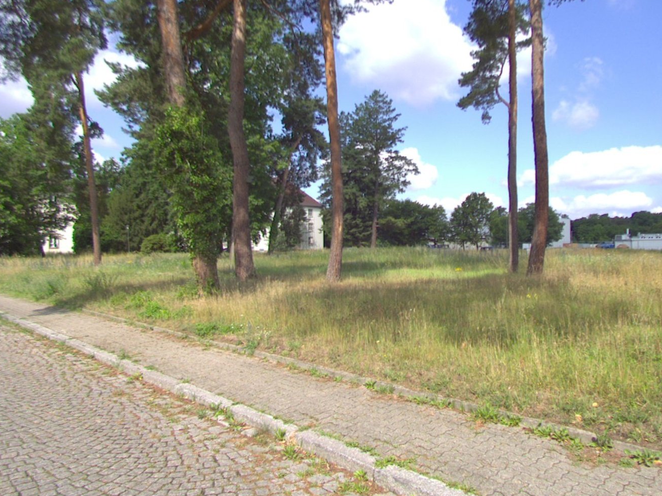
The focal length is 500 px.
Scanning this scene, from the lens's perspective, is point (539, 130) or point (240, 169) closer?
point (539, 130)

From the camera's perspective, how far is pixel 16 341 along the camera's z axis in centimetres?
933

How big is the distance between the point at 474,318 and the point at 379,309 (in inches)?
70.2

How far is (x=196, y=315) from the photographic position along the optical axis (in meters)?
9.55

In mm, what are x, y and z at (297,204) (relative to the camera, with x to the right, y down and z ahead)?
(-3744, -4855, 58308)

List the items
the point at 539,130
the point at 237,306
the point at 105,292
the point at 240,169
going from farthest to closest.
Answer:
1. the point at 240,169
2. the point at 539,130
3. the point at 105,292
4. the point at 237,306

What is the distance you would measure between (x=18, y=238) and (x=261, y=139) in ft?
102

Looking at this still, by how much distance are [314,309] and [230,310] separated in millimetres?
1509

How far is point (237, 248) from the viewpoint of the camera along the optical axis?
18.7 meters

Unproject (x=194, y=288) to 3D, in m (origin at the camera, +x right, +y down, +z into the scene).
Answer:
(-4.03, 1.17, 15.29)

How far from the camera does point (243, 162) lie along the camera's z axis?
18.7 m

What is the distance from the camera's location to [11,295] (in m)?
18.3

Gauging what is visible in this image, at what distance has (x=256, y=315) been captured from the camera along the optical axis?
28.2 ft

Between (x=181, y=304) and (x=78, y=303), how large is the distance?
4.54 metres

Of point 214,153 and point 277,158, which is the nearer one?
point 214,153

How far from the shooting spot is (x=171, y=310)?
10.2 metres

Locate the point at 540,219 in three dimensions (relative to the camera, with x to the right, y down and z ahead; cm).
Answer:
(712, -96, 1665)

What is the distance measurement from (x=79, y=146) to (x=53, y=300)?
94.8 ft

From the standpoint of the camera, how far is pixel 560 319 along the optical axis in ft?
24.3

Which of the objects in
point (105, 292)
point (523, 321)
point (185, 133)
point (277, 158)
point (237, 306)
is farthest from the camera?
point (277, 158)

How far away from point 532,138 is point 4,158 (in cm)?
5646

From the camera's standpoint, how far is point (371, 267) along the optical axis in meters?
29.4

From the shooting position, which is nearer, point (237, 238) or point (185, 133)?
point (185, 133)
